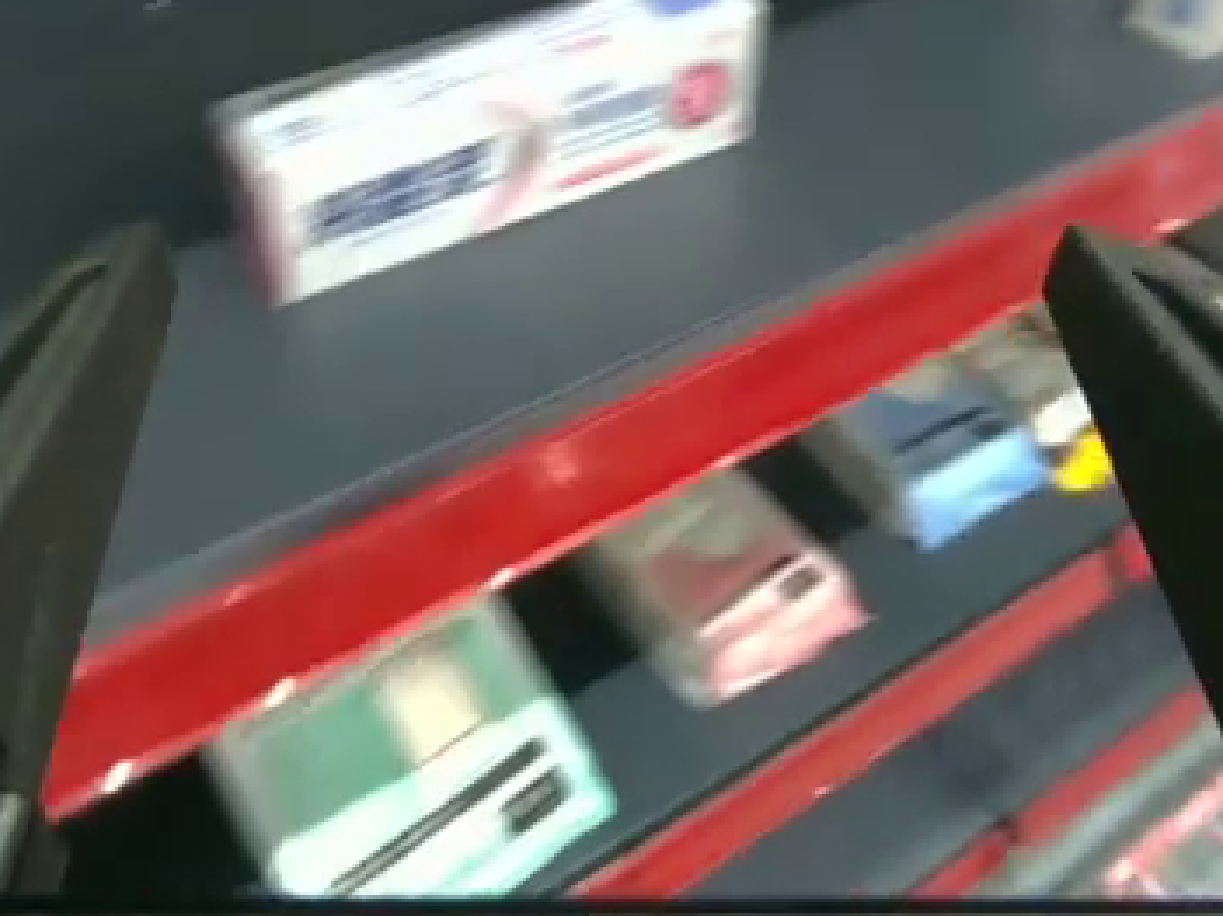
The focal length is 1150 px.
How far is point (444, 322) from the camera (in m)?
0.382
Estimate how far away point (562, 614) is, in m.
0.780
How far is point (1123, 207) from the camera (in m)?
0.441
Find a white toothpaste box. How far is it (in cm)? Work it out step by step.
Location: (444, 137)
Endpoints: (243, 205), (762, 45)
Size in the image = √((762 − 243)² + (205 − 45)²) = 543 px
Actual size ≈ 19.2 cm
Depth = focal length × actual size ÷ size in the image = 1150 × 19.2 ÷ 543 = 40.7 cm
